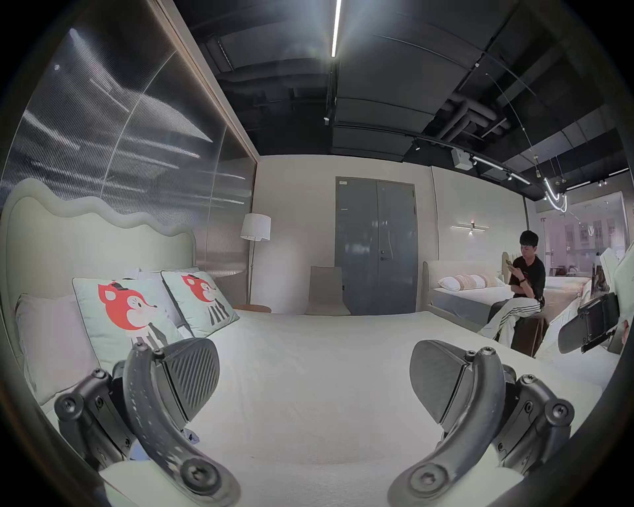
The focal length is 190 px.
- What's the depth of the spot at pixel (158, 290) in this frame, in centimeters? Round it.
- It's about 75 centimeters away.
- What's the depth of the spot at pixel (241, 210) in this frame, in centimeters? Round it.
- It's about 257 centimeters away.
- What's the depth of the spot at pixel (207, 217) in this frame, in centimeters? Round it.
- It's about 172 centimeters away.
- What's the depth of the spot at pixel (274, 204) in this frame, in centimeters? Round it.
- It's about 296 centimeters away.
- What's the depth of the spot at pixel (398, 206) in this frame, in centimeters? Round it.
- It's about 299 centimeters away.
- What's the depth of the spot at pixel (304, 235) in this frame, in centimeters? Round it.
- It's about 294 centimeters away.
